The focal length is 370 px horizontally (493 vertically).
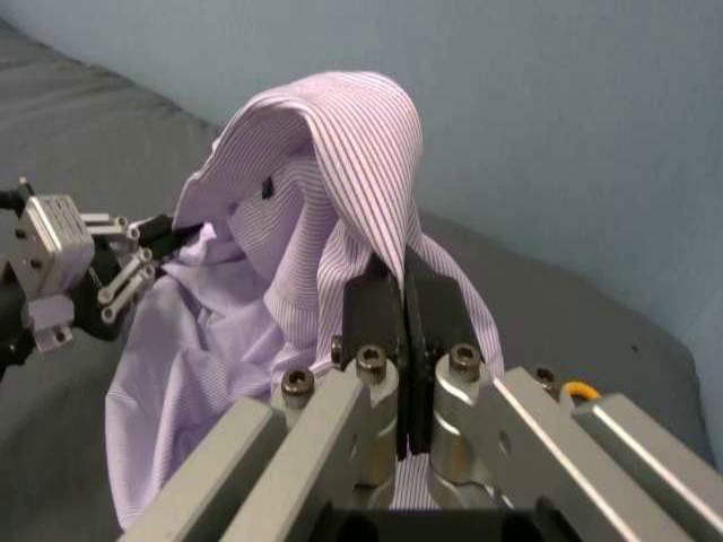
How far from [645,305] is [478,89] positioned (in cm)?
34.3

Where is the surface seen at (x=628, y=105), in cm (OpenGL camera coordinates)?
(32.7, 15.3, -43.9)

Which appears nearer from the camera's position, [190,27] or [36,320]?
[36,320]

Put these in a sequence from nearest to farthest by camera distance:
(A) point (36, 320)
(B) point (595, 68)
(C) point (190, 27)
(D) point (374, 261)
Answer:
(D) point (374, 261) < (A) point (36, 320) < (B) point (595, 68) < (C) point (190, 27)

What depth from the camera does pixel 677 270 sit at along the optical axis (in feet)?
1.618

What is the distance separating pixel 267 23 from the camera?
60.7 centimetres

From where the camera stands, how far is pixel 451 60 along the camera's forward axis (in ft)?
1.651

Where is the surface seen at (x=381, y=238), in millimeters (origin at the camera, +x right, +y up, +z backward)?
(8, 9, -126)

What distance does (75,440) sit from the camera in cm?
34.9

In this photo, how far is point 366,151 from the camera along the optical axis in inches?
5.20

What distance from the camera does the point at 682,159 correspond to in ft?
1.439

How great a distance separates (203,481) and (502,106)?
0.532m

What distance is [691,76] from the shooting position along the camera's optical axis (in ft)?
1.320

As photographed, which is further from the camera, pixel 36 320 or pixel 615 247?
pixel 615 247

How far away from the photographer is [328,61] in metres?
0.589

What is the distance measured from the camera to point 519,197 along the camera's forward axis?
548 mm

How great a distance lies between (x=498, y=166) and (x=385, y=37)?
0.217 metres

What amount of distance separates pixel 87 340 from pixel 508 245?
1.930 feet

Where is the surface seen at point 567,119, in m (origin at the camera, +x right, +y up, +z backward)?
(0.273, 0.152, -0.475)

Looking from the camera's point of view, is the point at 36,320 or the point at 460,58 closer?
the point at 36,320

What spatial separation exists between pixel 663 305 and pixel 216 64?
31.57 inches

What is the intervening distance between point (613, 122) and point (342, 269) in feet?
1.552

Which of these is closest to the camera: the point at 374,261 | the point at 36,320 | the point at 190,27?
the point at 374,261
